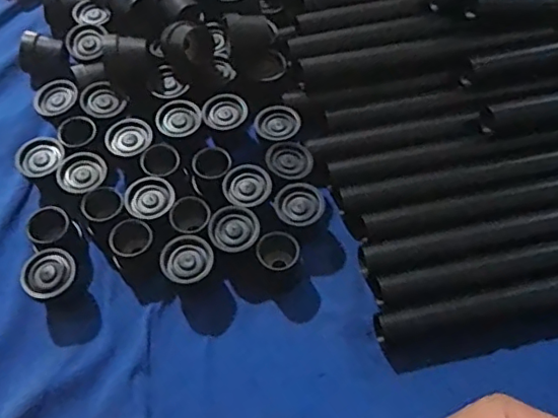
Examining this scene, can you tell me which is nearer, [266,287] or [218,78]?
[266,287]

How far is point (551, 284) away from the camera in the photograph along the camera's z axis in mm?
397

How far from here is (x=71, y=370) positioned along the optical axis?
14.96 inches

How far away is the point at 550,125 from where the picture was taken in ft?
1.51

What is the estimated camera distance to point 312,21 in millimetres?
493

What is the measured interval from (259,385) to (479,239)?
0.19 meters

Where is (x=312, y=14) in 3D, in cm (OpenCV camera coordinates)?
(3.0, -16.9, 49.6)

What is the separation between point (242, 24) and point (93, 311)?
0.25 m

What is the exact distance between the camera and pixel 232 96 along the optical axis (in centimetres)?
46.1

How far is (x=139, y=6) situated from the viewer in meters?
0.48

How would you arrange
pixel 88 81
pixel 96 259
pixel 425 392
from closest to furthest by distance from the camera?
1. pixel 425 392
2. pixel 96 259
3. pixel 88 81

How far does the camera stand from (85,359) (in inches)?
15.12

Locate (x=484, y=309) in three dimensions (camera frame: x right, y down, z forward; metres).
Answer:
(0.141, 0.069, 0.391)

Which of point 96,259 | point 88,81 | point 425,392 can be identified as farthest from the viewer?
point 88,81

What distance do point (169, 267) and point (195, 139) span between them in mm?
110

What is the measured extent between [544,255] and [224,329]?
0.23 metres

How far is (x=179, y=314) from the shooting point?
0.40 m

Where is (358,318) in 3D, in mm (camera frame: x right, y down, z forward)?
(56, 76, 400)

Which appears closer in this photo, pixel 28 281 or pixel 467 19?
pixel 28 281

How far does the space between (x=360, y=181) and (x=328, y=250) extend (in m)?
0.06

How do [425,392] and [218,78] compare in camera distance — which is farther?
[218,78]

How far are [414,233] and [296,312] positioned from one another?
10.3 centimetres

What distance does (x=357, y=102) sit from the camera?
473mm
